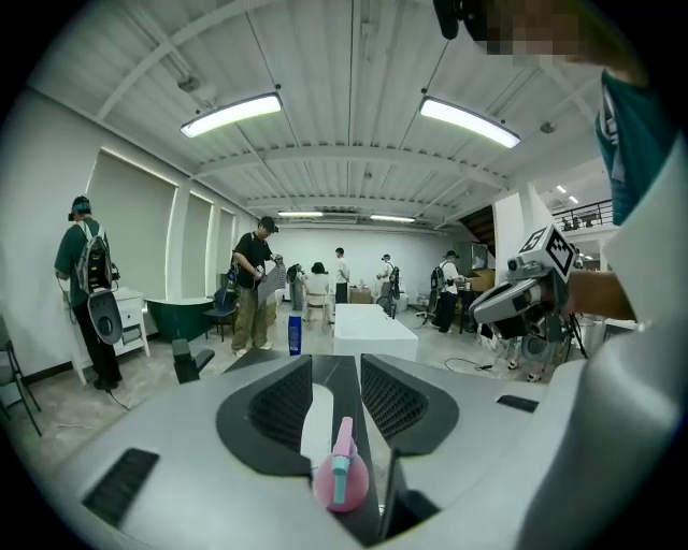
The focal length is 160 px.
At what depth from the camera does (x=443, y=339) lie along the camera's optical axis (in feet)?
8.658

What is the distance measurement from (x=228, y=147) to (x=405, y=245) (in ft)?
16.030

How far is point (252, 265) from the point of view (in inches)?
71.49

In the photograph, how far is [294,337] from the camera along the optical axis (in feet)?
2.118

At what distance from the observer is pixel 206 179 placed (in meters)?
2.434

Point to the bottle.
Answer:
(341,482)

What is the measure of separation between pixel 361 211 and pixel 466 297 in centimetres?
353.7

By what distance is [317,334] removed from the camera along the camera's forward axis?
296.3 cm

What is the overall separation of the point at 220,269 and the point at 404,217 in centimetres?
520.1

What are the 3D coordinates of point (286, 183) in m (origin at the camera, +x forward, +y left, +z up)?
(3.239, 1.245, 2.054)

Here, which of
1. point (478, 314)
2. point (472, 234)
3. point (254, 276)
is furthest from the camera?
point (472, 234)

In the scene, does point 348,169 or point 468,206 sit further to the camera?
point 468,206

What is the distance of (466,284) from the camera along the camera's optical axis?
334.9 centimetres

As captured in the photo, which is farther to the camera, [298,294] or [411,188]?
[298,294]

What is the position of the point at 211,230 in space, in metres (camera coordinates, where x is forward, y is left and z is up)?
(3.136, 3.074, 1.048)

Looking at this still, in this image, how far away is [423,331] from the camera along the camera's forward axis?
10.365 ft

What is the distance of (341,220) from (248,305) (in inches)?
144.11

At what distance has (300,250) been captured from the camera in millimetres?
4864
